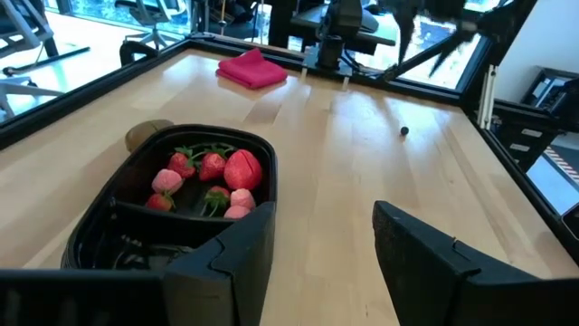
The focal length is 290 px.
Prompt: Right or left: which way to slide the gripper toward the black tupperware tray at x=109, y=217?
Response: Going by the photo, left.

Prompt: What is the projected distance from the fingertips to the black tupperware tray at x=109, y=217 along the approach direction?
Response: Approx. 0.136 metres.

